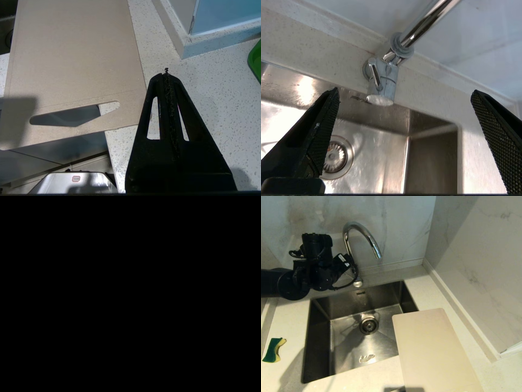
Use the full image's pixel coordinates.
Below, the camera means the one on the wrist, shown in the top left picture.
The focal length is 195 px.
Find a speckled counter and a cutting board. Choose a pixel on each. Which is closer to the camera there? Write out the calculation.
Speckled counter: at (219, 104), depth: about 33.6 cm
Cutting board: at (72, 52), depth: about 38.9 cm
Depths: 33.6 < 38.9
Closer to the camera: speckled counter
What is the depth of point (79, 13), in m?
0.43
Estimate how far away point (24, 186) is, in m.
1.07
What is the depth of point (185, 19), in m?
0.34
